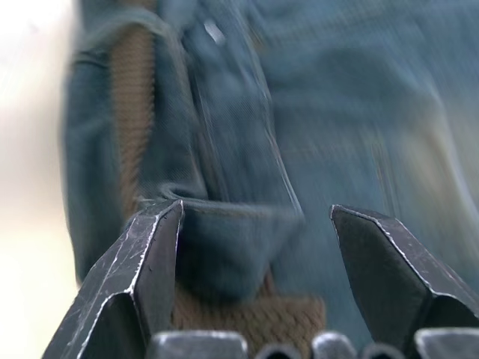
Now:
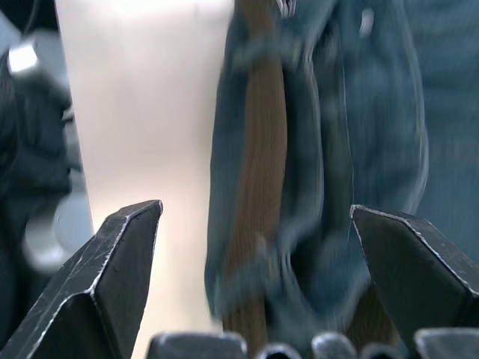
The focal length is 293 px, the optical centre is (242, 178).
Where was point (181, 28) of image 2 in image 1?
[12, 46]
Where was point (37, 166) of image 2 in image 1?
out of view
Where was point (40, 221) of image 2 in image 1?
out of view
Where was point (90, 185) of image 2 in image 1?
out of view
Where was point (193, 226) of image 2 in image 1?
[46, 272]
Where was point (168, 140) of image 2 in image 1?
[6, 177]
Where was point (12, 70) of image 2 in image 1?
out of view
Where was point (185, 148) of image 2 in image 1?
[28, 182]
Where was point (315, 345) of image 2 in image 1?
on the gripper
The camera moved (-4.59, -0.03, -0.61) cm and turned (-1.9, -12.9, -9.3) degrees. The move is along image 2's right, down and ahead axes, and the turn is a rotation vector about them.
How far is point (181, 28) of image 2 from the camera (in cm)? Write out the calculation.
In image 1: (12, 46)
Lens distortion: too large to triangulate
Depth ≈ 22.9 cm
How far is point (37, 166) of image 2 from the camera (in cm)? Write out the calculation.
In image 1: out of view, so can't triangulate
Depth ≈ 32.4 cm
